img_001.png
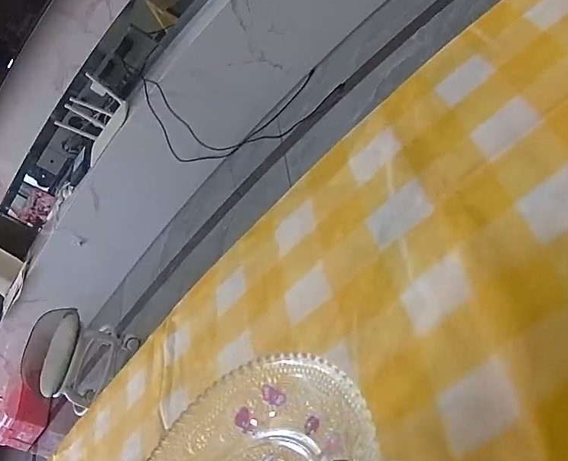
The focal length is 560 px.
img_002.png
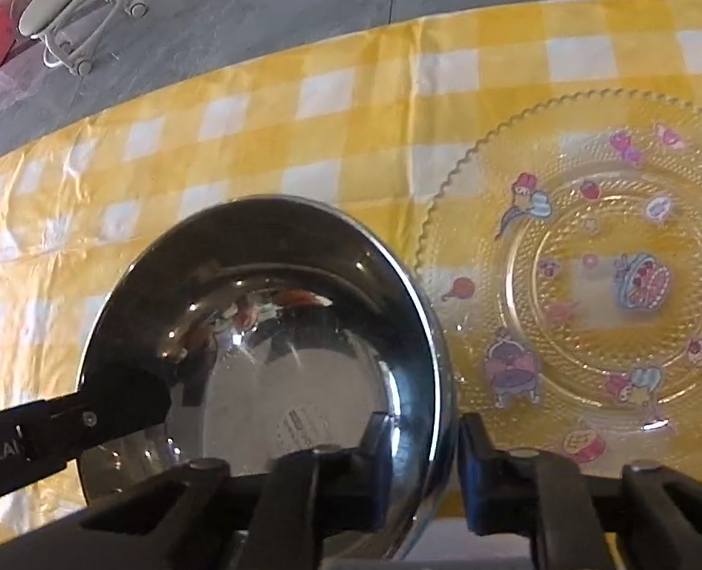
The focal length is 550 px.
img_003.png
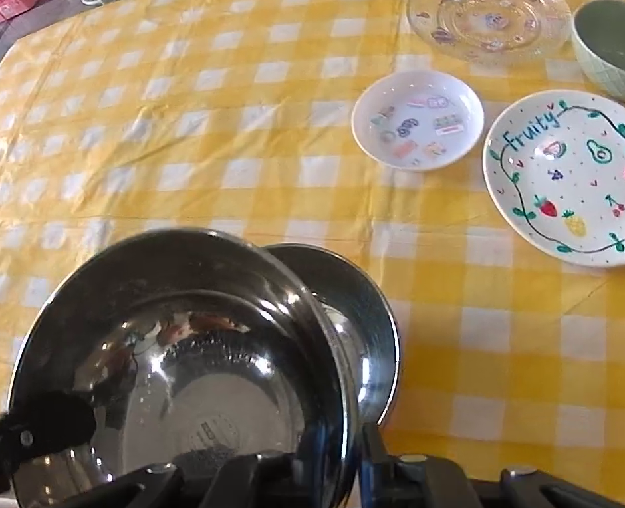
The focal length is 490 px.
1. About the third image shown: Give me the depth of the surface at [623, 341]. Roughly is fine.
The camera is 0.3 metres from the surface at [623, 341].
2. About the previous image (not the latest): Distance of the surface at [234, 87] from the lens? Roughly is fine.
That's 0.3 metres.
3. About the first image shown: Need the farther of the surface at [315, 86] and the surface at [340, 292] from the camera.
My answer is the surface at [315, 86].
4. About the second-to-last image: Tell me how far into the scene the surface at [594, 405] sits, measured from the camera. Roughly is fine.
Close to 0.2 metres.
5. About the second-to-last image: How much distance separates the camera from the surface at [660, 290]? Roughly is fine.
Around 0.2 metres.
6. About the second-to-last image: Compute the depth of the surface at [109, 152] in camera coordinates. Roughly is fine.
Estimated at 0.3 metres.
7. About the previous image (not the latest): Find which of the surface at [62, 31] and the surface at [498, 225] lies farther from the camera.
The surface at [62, 31] is farther.
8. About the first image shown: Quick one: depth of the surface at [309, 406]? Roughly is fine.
Looks like 0.2 metres.
